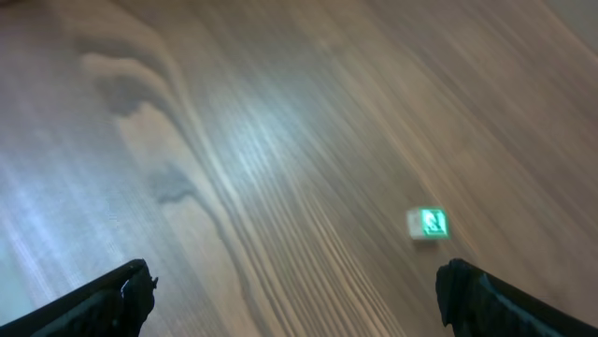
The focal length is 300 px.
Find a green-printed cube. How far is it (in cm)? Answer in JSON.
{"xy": [426, 218], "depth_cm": 33.1}
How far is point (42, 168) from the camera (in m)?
0.33
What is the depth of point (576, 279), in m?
0.36
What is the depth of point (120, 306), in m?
0.08
